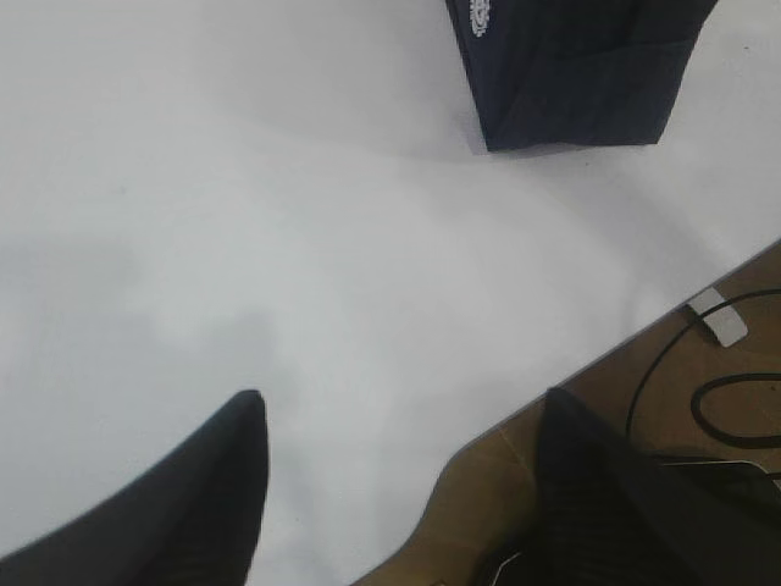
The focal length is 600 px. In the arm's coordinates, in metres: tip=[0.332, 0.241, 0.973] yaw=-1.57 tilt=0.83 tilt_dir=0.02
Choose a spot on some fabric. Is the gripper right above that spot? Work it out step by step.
Fabric: pixel (581, 72)
Spot straight below the gripper: (402, 524)
Error right in the picture ≈ 0.102 m
Error up in the picture ≈ 0.235 m
Picture right, in the arm's axes = (cos(yaw), sin(yaw)) = (cos(-1.57), sin(-1.57)) = (0.001, -1.000)
Picture up, in the arm's axes = (-sin(yaw), cos(yaw)) = (1.000, 0.001)
Move = error right * picture right + error up * picture up = 0.102 * (0.001, -1.000) + 0.235 * (1.000, 0.001) = (0.235, -0.102) m
Goal = tip + move = (0.332, 0.241) + (0.235, -0.102) = (0.567, 0.139) m
Length of the move = sqrt(0.235^2 + (-0.102)^2) = 0.256 m
Lined up (within 0.02 m)? 0.256 >= 0.02, so no
